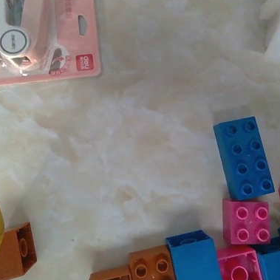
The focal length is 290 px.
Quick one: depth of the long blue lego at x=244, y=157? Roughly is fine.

0.23 m

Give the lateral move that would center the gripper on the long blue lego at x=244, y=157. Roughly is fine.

right by 0.08 m

